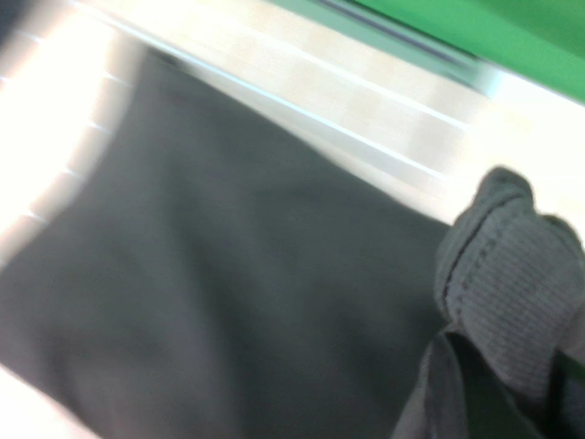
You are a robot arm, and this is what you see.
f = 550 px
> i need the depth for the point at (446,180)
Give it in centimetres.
The depth of the point at (446,180) is 35.2 centimeters.
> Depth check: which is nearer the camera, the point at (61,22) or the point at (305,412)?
Of the point at (61,22) and the point at (305,412), the camera is closer to the point at (305,412).
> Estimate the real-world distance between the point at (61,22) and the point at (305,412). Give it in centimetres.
Between the point at (61,22) and the point at (305,412), the distance is 32.3 centimeters.
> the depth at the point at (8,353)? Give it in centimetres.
The point at (8,353) appears at a camera distance of 34.1 centimeters.
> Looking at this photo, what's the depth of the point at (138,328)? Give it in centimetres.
The point at (138,328) lies at roughly 33.6 centimeters from the camera.
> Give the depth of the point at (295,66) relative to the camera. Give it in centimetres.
The distance between the camera and the point at (295,66) comes out to 38.2 centimeters.
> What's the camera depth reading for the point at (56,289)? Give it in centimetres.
The distance between the camera and the point at (56,289) comes out to 35.0 centimeters.
